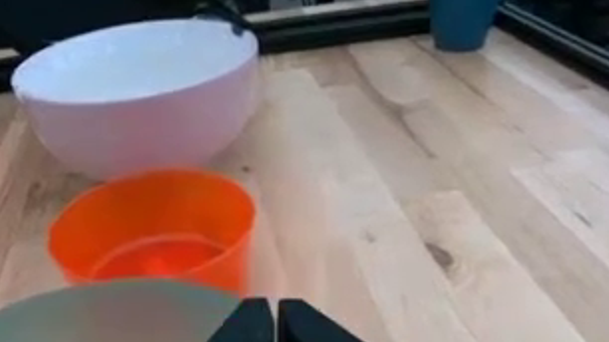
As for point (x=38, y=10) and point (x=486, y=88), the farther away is point (x=38, y=10).
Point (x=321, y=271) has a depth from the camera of 0.38 m.
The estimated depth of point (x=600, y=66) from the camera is 0.62 m.
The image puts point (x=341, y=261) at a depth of 0.39 m.
